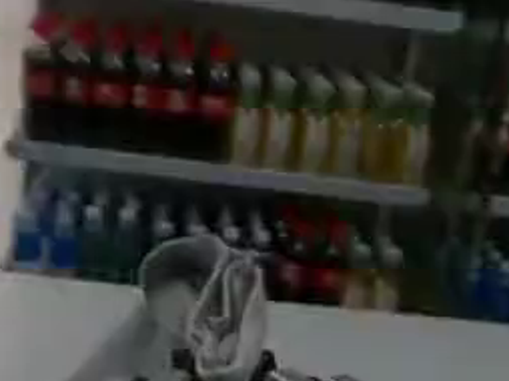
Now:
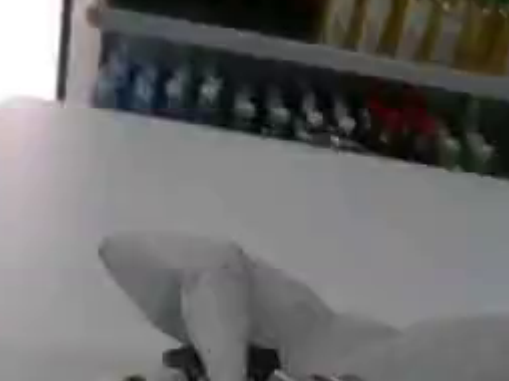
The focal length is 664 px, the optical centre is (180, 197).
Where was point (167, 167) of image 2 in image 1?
[57, 330]
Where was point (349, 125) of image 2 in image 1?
[266, 237]
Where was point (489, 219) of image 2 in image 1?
[365, 356]
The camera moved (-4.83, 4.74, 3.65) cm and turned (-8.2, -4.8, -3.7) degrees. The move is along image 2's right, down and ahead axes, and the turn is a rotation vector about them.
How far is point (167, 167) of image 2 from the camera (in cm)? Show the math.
In image 1: (57, 330)
Lens distortion: small
Without the rotation = (57, 330) rotated by (8.2, 4.8, 3.7) degrees = (110, 226)
Shift in y = 226 − 167 = 59 px
Pixels from centre = 226 − 197 = 29 px
Depth = (focal length × move down − pixels from centre × move ahead) / shift = (664 × 4.74 − 29 × 3.65) / 59 = (3147.36 − 105.85) / 59 = 3041.51 / 59 = 51.6 cm
